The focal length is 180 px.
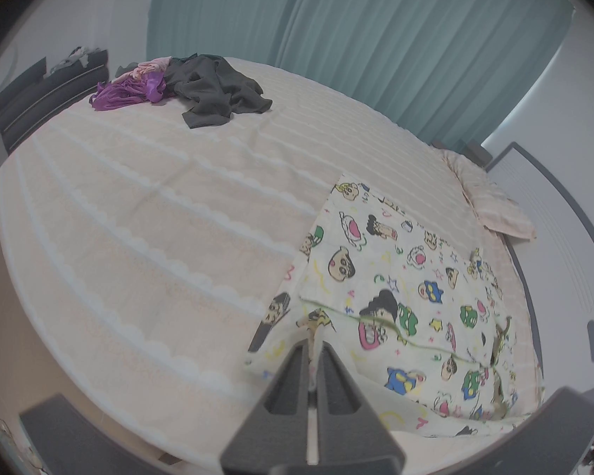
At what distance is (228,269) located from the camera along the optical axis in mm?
186

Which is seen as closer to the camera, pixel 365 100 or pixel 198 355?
pixel 198 355

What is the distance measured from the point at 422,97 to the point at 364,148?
1.169 meters

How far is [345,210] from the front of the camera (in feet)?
0.935

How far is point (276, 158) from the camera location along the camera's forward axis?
31.6 centimetres

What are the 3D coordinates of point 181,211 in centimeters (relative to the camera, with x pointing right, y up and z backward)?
(-14.2, 3.4, -20.6)

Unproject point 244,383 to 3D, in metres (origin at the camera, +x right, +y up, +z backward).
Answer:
(-0.048, -0.125, -0.128)

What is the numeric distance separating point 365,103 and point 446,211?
1.189 metres

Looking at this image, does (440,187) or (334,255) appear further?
(440,187)

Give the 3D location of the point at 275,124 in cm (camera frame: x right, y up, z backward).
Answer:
(-5.3, 27.0, -39.9)

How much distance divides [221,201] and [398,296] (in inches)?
10.78

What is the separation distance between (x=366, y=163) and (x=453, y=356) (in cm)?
44.2

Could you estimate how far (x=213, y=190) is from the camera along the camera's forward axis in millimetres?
236

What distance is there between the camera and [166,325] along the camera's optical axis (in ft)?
0.445

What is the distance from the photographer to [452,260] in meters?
0.310

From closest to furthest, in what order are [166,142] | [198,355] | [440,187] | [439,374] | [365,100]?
1. [198,355]
2. [439,374]
3. [166,142]
4. [440,187]
5. [365,100]

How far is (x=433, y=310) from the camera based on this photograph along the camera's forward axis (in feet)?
0.731

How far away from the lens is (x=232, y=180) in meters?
0.256

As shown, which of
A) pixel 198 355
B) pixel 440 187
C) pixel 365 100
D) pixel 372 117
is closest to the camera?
pixel 198 355

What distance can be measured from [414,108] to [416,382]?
1.637 m

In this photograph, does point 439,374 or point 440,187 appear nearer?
point 439,374

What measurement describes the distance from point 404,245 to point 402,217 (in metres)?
0.073

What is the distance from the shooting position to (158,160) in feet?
0.786
